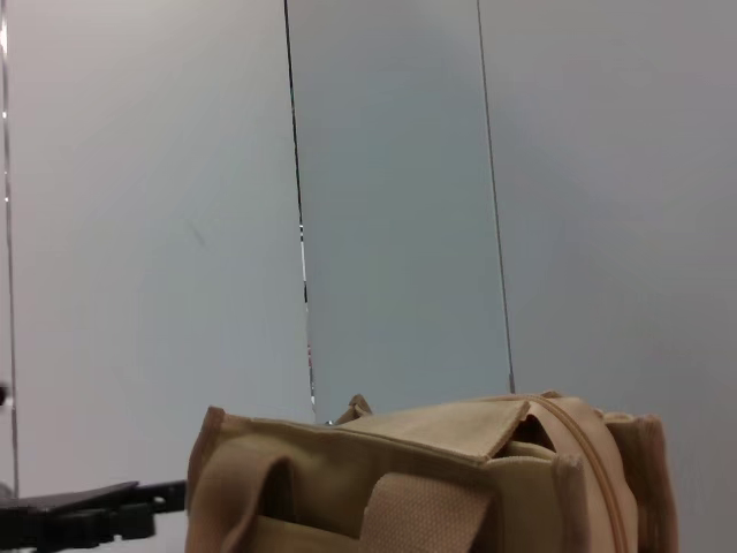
Who is nearer to the camera, the spot at pixel [632, 32] or the spot at pixel [58, 52]?
=> The spot at pixel [632, 32].
Who is nearer to the camera, the spot at pixel [149, 346] or the spot at pixel [576, 252]?
=> The spot at pixel [576, 252].
Who is nearer to the camera, the spot at pixel [309, 99] or the spot at pixel [592, 106]?
=> The spot at pixel [592, 106].
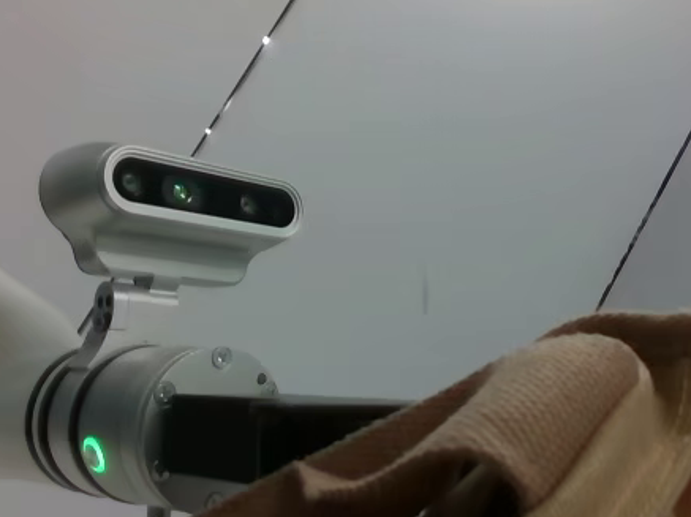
Who is nearer to the camera, the spot at pixel [33, 464] or the spot at pixel [165, 441]?
=> The spot at pixel [165, 441].
Who is nearer to the camera, the spot at pixel [128, 454] or the spot at pixel [424, 354]?
=> The spot at pixel [128, 454].
Who is nearer to the camera, the spot at pixel [527, 3] or the spot at pixel [193, 174]?
=> The spot at pixel [193, 174].
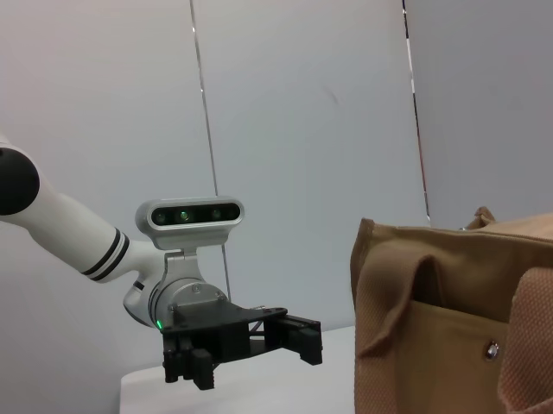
Who is nearer to the camera, the spot at pixel [348, 68] or the spot at pixel [510, 172]?
=> The spot at pixel [510, 172].
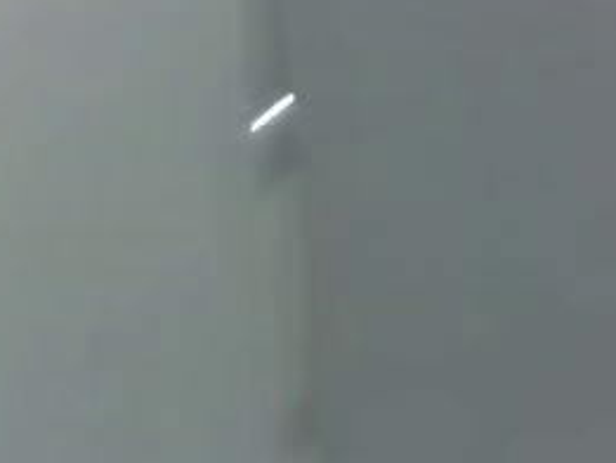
Who is nearer to the camera, the spot at pixel [293, 265] or the spot at pixel [558, 131]?
=> The spot at pixel [558, 131].
